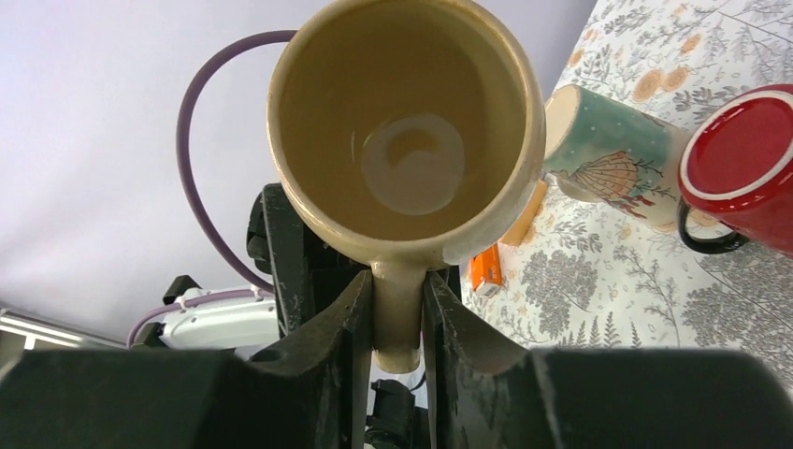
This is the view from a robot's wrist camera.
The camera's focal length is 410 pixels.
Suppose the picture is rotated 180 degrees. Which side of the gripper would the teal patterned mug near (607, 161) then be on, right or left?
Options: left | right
left
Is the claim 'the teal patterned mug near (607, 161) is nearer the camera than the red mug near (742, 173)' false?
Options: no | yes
yes
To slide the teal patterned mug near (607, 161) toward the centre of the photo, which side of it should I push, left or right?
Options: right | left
right
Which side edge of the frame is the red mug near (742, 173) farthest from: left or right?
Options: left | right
left
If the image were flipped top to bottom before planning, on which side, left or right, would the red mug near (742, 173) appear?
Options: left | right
right
